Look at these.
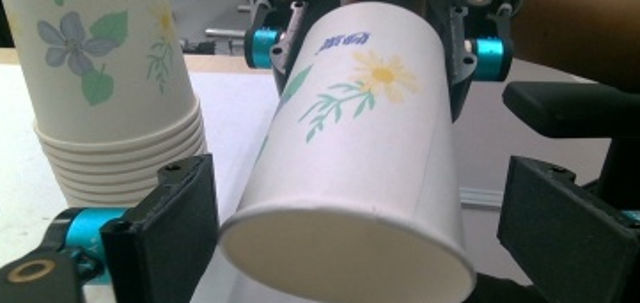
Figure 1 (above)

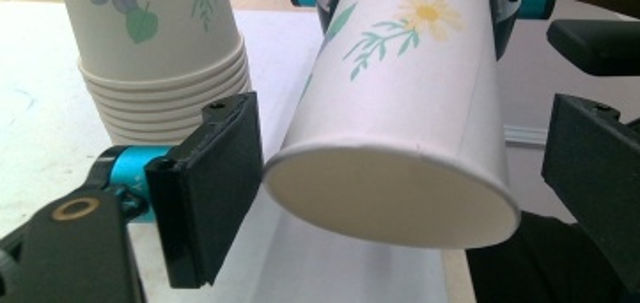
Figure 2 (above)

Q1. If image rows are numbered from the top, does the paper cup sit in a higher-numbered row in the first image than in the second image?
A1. yes

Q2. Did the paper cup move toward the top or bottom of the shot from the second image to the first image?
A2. bottom

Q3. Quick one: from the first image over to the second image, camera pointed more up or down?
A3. down

